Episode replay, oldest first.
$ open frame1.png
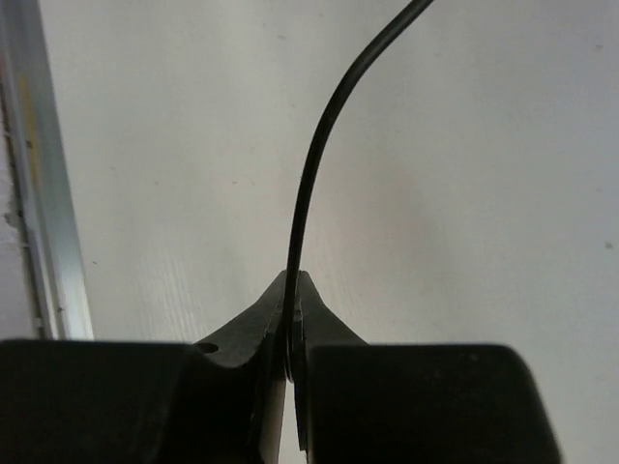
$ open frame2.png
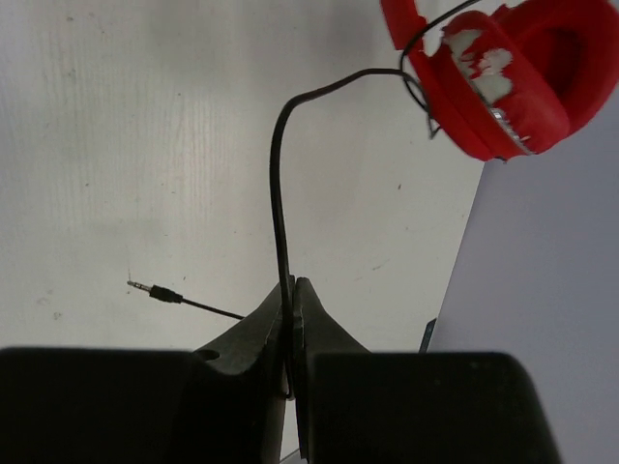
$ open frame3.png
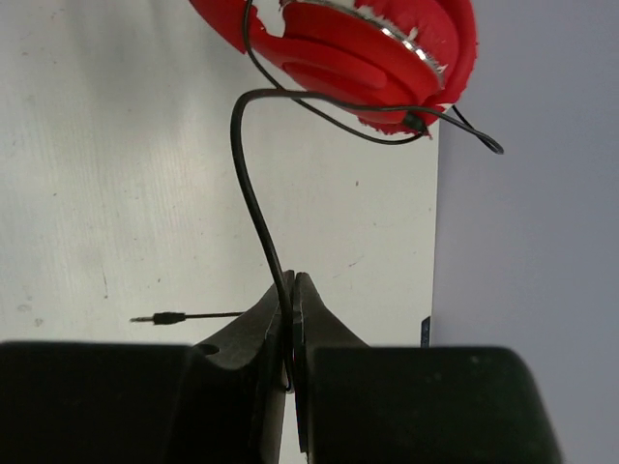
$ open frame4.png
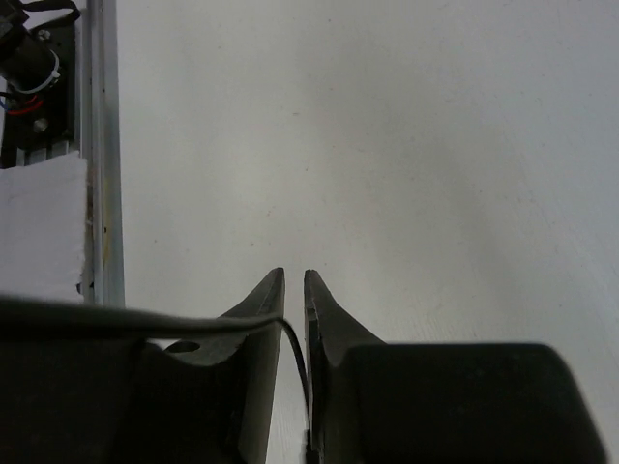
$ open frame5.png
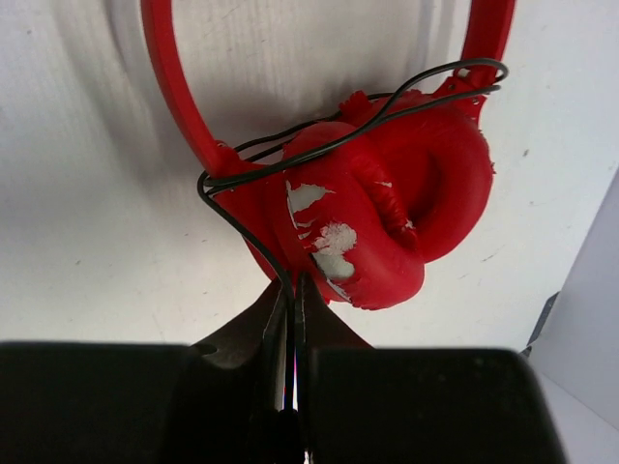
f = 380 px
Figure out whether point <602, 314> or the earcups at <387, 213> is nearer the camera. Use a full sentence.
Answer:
Of point <602, 314> and the earcups at <387, 213>, the one nearer the lens is the earcups at <387, 213>.
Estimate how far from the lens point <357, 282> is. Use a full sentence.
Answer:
From the lens, point <357, 282> is about 14.7 centimetres away.
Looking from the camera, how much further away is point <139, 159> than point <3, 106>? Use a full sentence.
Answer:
The front-to-back separation from point <3, 106> back to point <139, 159> is 3.2 centimetres.
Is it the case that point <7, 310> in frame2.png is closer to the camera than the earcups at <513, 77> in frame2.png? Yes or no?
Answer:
No
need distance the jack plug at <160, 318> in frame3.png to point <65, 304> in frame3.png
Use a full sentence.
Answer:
The Euclidean distance from the jack plug at <160, 318> in frame3.png to point <65, 304> in frame3.png measures 7.9 centimetres.
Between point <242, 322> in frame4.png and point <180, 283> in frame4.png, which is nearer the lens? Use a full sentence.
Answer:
In the comparison between point <180, 283> in frame4.png and point <242, 322> in frame4.png, the closer to the camera is point <242, 322> in frame4.png.
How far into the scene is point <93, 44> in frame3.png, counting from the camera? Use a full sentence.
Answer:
In camera coordinates, point <93, 44> in frame3.png has a depth of 27.7 centimetres.
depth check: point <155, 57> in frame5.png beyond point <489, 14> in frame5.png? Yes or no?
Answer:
No
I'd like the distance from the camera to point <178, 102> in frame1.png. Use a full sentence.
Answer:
Along the camera's viewing axis, point <178, 102> in frame1.png is 33.2 centimetres out.
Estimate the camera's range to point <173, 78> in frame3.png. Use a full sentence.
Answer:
From the lens, point <173, 78> in frame3.png is about 32.1 centimetres away.
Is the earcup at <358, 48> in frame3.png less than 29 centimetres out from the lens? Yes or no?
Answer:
Yes
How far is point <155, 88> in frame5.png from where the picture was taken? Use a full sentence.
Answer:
Point <155, 88> in frame5.png sits 15.3 centimetres from the camera.
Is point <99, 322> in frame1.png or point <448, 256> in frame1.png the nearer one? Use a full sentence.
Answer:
Point <99, 322> in frame1.png and point <448, 256> in frame1.png differ in depth, and the closer of them is point <99, 322> in frame1.png.
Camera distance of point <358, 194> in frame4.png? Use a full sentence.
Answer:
The camera depth at point <358, 194> in frame4.png is 34.8 centimetres.
